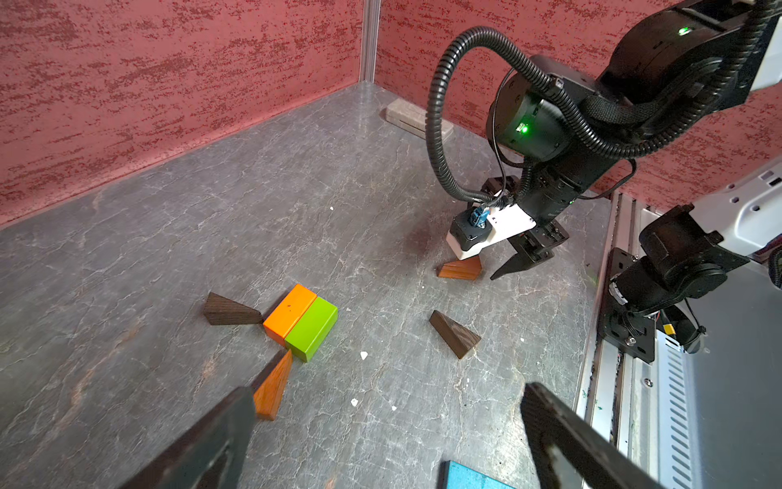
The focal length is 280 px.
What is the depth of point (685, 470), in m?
0.30
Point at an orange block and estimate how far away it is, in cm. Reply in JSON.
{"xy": [281, 321], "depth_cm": 31.1}
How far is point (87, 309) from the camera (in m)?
0.32
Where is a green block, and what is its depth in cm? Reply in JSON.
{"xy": [305, 338], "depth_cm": 30.4}
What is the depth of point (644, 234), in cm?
37.9
